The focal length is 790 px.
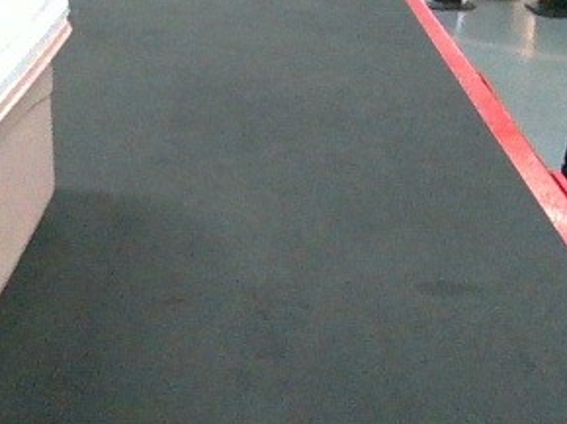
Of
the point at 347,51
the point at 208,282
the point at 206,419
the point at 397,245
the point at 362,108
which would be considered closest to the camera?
the point at 206,419

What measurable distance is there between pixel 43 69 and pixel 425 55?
0.61 meters

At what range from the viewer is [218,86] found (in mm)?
869

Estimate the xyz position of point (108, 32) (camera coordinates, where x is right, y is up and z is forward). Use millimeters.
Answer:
(-234, 239, 1043)

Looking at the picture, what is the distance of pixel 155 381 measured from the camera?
42.7cm

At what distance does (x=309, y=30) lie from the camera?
1.08 m

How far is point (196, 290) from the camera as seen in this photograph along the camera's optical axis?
510mm

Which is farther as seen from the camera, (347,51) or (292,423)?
(347,51)

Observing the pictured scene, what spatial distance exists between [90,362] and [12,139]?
5.44 inches

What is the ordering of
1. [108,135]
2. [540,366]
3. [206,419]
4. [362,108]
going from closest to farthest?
[206,419] → [540,366] → [108,135] → [362,108]

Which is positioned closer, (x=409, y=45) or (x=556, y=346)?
(x=556, y=346)

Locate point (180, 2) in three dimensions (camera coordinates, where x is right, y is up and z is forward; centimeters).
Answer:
(-15.7, 31.5, 119.5)

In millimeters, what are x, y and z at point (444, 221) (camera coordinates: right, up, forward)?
(121, -8, 614)

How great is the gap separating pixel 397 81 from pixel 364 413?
0.56 m

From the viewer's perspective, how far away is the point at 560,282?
0.54 metres

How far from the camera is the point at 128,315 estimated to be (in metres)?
0.48

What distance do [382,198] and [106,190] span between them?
8.78 inches

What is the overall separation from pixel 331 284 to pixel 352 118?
12.44 inches

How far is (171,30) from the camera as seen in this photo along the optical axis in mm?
1060

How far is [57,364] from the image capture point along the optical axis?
1.426 feet

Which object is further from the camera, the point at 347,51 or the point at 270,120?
the point at 347,51

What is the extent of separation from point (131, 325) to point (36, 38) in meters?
0.18

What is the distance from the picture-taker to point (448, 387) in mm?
438
